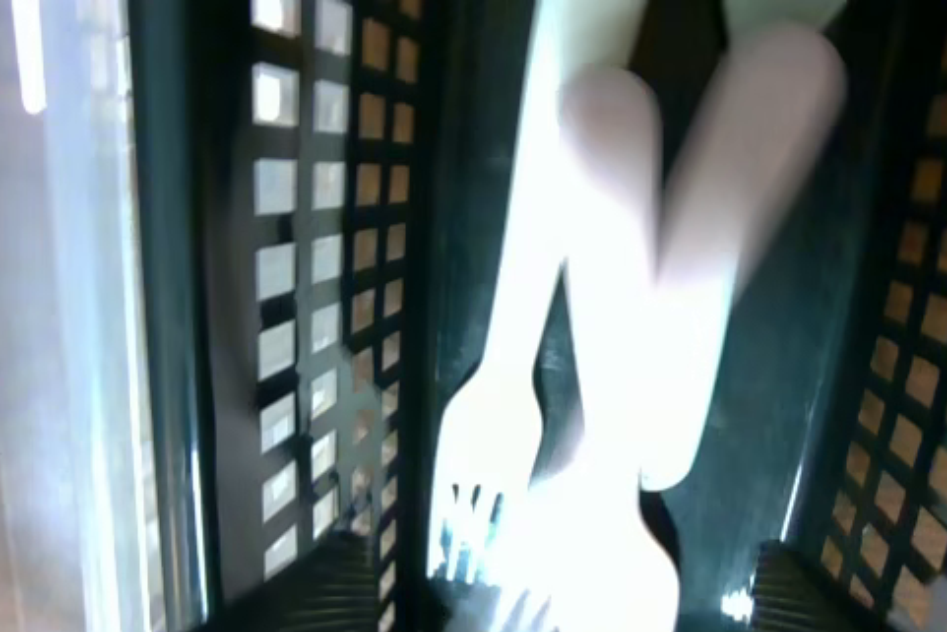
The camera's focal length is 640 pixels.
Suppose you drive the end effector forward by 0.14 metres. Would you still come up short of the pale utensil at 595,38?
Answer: no
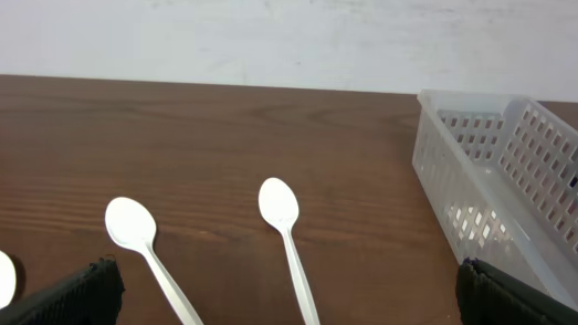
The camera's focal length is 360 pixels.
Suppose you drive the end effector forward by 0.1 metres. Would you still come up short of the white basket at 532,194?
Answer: yes
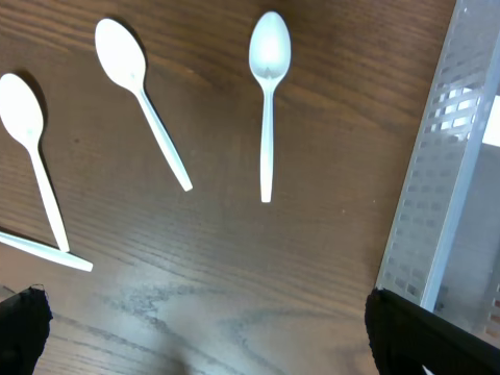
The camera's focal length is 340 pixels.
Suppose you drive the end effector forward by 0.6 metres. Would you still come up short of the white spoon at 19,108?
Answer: no
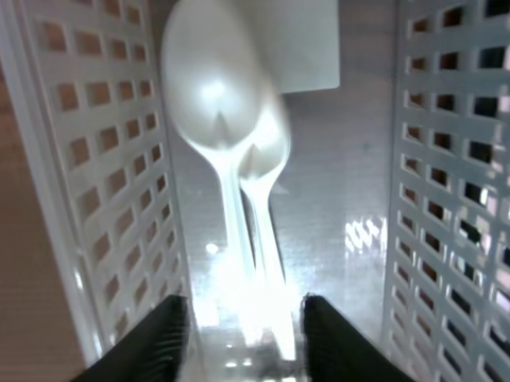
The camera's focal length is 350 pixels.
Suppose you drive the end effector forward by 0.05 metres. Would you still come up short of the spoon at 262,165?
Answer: yes
